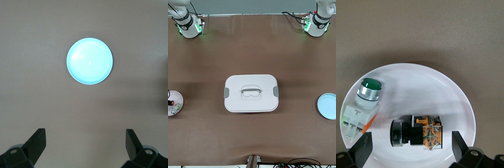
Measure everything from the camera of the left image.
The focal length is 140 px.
How far the fingers are from the blue plate @ column 90, row 61?
=> ~0.428 m
